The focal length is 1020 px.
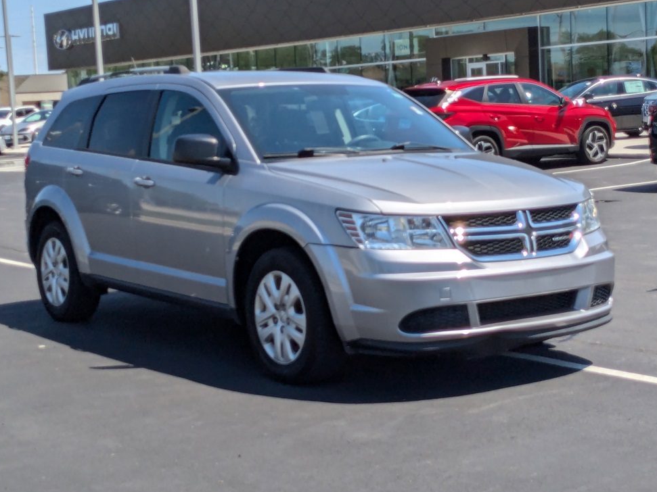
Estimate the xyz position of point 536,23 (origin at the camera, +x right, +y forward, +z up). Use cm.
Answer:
(742, 3646, 796)

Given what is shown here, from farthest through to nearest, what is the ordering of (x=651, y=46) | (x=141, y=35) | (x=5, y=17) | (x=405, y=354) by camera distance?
1. (x=141, y=35)
2. (x=5, y=17)
3. (x=651, y=46)
4. (x=405, y=354)

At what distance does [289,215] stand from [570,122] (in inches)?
620

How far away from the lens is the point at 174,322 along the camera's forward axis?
7891 mm

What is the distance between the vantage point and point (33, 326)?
7878mm

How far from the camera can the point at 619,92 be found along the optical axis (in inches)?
1069

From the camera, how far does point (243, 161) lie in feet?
20.2

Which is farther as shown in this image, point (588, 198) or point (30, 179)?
point (30, 179)

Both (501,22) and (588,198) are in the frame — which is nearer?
(588,198)

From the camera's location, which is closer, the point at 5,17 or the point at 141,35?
the point at 5,17

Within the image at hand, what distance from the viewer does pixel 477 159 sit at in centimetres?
640

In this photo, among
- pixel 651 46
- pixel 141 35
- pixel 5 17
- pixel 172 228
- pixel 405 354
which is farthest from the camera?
pixel 141 35

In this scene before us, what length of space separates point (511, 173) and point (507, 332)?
1055 millimetres

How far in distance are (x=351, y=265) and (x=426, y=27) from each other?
36184mm

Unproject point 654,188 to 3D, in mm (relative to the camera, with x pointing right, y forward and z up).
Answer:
(5124, 16048, 909)

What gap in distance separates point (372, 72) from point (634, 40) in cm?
1289

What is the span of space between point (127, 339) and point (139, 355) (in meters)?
0.57

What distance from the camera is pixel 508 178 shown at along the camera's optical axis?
5.84 meters

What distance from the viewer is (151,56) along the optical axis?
54.8m

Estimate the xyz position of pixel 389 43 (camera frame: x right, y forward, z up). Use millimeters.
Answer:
(2539, 42591, 8450)

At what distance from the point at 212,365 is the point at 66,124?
2780 mm

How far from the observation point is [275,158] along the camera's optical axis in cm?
619

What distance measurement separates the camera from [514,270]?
5.37 metres
